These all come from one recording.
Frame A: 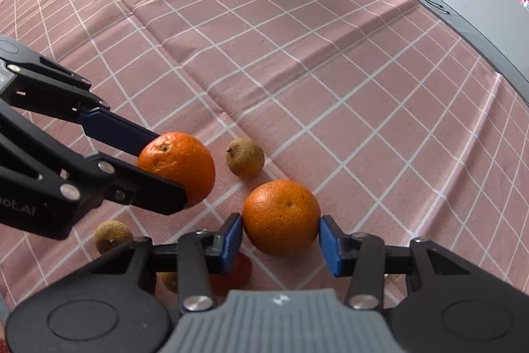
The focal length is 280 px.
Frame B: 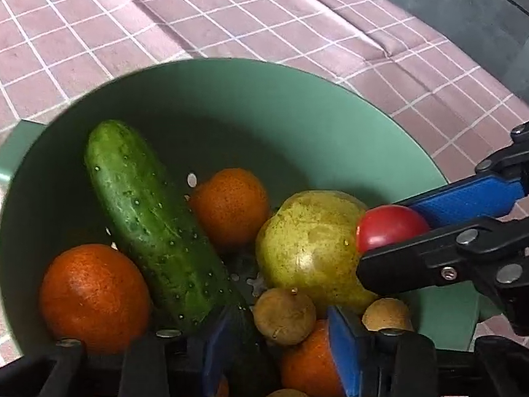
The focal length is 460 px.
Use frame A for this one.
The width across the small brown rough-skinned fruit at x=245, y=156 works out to 27 mm.
